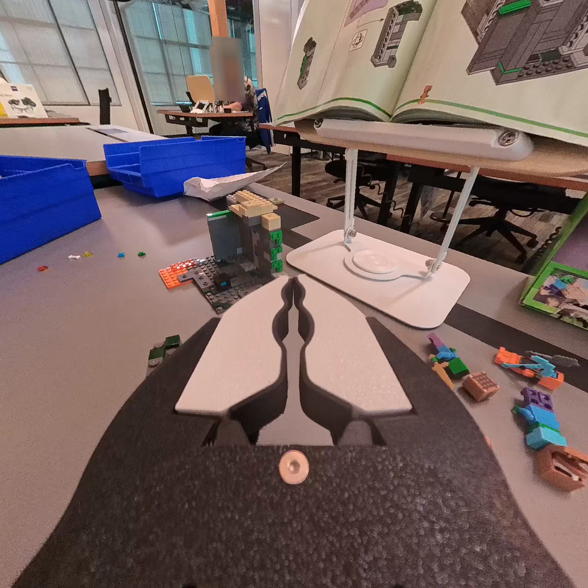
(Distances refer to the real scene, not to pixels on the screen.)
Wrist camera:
- the point at (460, 395) → the point at (14, 480) length: 317 millimetres
- the point at (460, 395) depth from viewpoint: 204 millimetres
- the point at (57, 198) distance from viewpoint: 402 millimetres
- farther from camera (the point at (103, 350) vs the point at (327, 457)): the point at (103, 350)
- the point at (214, 428) z-depth: 60 millimetres
- distance the point at (339, 213) to the point at (57, 198): 503 millimetres
- point-to-point distance the point at (214, 428)–the point at (327, 457): 28 millimetres
- farther target (the point at (14, 480), the point at (339, 213)): the point at (339, 213)
